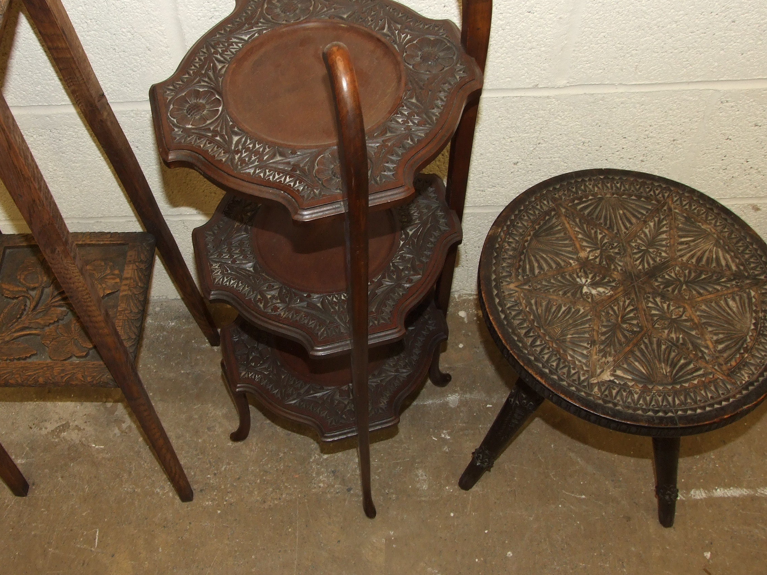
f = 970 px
Of the two, the circular recessed tray at (x=289, y=101) and the round carved tabletop, the farther is the round carved tabletop.
